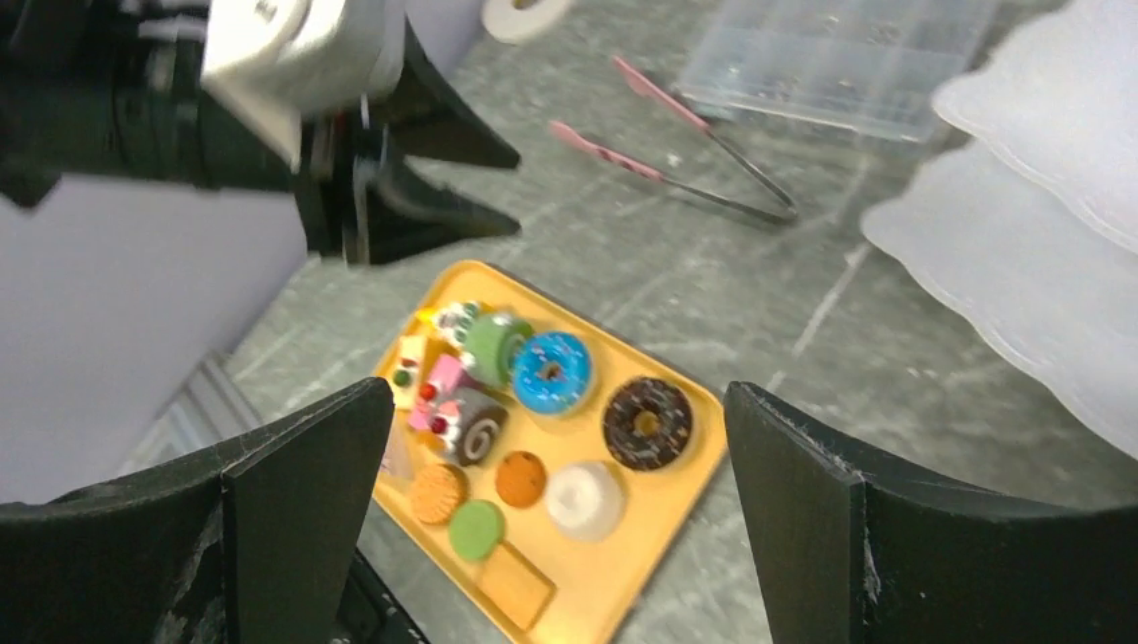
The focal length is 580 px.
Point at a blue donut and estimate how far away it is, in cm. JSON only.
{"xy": [554, 361], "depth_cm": 45.9}
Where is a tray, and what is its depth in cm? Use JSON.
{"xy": [599, 573], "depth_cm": 40.7}
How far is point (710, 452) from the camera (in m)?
0.41
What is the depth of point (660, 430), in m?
0.40
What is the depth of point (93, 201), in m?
0.52
